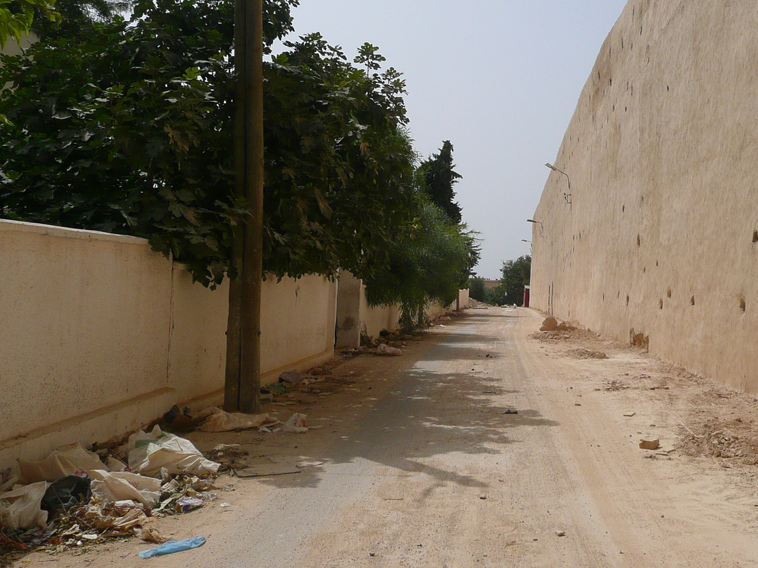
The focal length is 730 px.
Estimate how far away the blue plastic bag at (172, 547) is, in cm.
399.2
